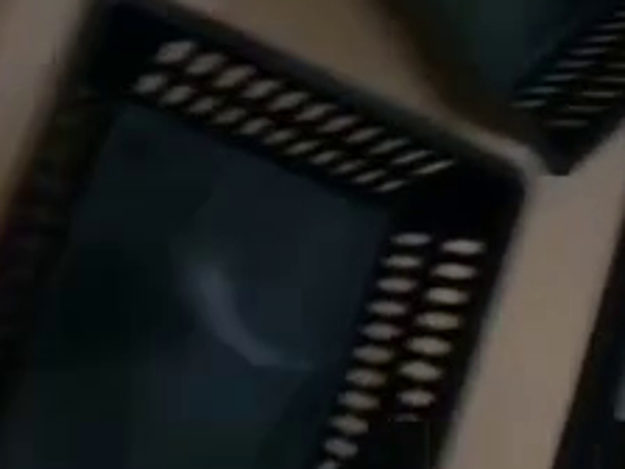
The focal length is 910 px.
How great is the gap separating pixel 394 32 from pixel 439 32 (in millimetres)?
24

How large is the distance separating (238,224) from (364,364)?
6.0 cm

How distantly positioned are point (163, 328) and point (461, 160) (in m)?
0.099

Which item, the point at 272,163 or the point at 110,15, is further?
the point at 272,163

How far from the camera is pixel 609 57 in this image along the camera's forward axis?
29.7 centimetres

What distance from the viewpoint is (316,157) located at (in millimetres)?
277

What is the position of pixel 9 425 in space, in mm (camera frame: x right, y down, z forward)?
(-80, 52, 253)

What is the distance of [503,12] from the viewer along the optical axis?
1.022 ft

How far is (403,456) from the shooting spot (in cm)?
8.9

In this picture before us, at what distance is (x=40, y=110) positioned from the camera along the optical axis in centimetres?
26.0

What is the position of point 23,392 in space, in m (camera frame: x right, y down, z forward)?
(-0.077, 0.043, 0.255)

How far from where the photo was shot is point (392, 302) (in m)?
0.289

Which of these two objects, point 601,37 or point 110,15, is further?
point 601,37

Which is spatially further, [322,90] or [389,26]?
[389,26]

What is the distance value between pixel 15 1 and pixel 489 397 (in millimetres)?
191

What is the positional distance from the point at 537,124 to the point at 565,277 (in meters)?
0.070

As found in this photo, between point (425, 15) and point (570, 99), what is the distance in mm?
55

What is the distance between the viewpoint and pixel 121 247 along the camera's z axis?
0.266m

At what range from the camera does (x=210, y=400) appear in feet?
0.901

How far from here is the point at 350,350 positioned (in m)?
0.291

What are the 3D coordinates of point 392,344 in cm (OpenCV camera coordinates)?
(2.6, 3.5, 28.5)
